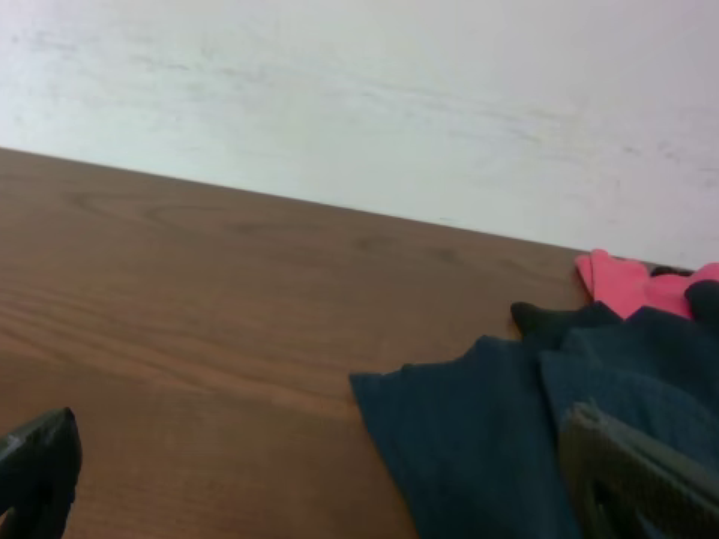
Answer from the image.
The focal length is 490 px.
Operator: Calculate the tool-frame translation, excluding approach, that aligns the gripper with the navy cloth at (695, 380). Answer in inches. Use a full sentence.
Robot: It's 10.9 inches right and 5.9 inches down in the gripper's frame.
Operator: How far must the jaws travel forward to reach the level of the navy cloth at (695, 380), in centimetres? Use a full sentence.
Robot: Depth-wise, along the approach, the navy cloth at (695, 380) lies in front of the fingers by 21.6 centimetres.
